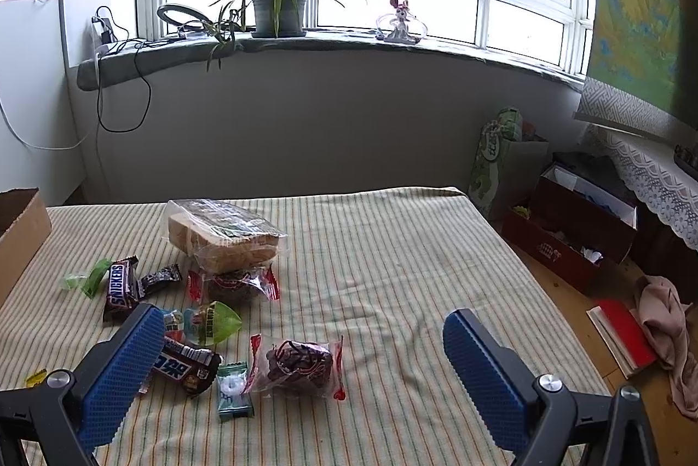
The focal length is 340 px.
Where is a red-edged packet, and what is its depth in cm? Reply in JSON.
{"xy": [237, 288], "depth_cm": 28.9}
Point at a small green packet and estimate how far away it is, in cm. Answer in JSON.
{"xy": [234, 404], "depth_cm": 21.0}
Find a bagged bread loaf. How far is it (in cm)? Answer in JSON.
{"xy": [221, 236], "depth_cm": 29.2}
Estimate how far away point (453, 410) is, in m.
0.203
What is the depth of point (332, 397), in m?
0.221
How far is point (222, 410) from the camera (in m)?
0.205
